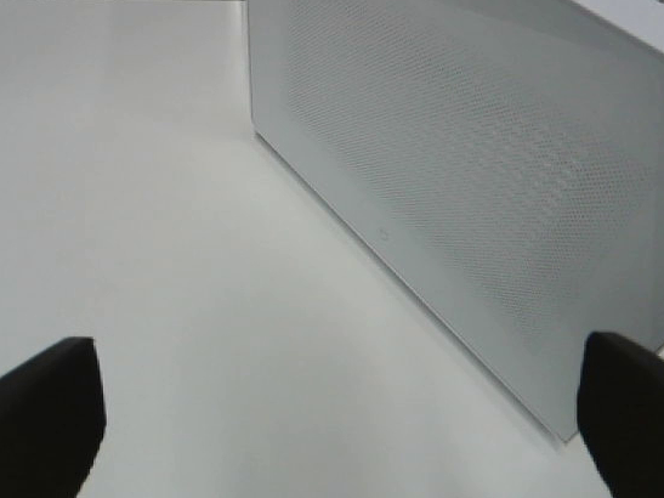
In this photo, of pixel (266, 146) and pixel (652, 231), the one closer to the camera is pixel (652, 231).
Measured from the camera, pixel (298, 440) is 37.1 cm away.
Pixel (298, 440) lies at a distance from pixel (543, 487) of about 14.9 cm.
